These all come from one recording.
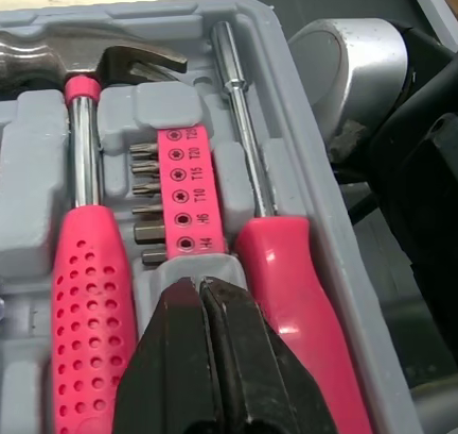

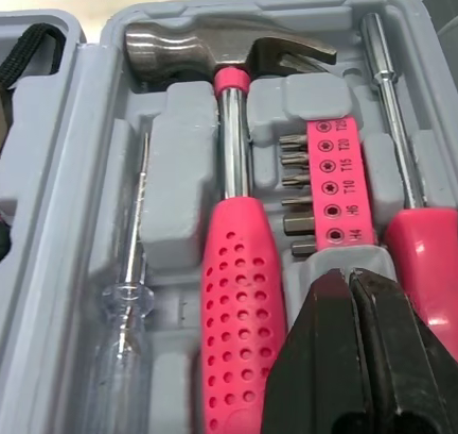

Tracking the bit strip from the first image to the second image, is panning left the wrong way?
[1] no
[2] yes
[2] yes
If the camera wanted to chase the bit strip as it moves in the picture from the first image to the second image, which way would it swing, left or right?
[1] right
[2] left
[1] right
